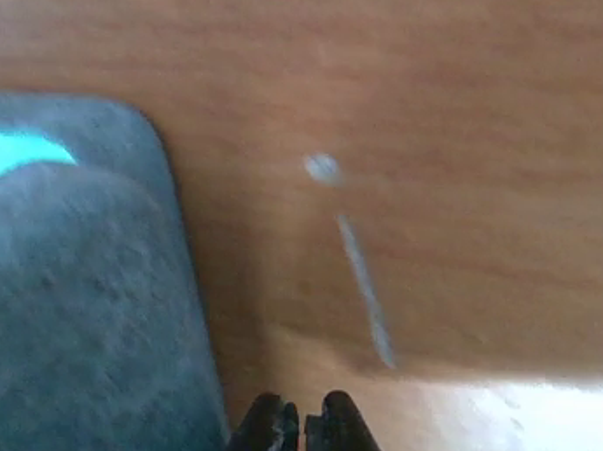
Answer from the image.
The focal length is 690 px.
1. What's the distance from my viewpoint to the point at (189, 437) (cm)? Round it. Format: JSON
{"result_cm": 9}
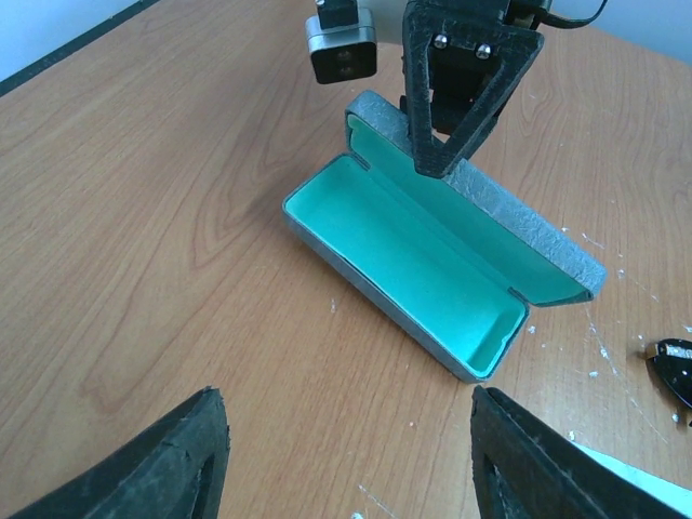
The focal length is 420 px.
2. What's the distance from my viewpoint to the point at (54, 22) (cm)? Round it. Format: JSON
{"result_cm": 37}
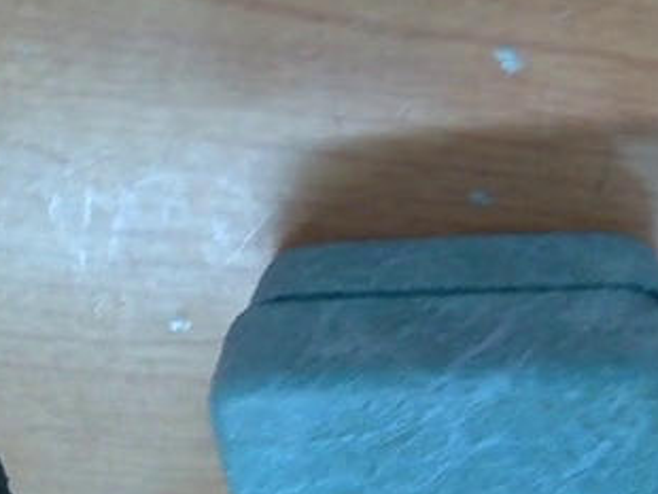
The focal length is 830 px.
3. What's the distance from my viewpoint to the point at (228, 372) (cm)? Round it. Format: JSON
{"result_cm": 12}
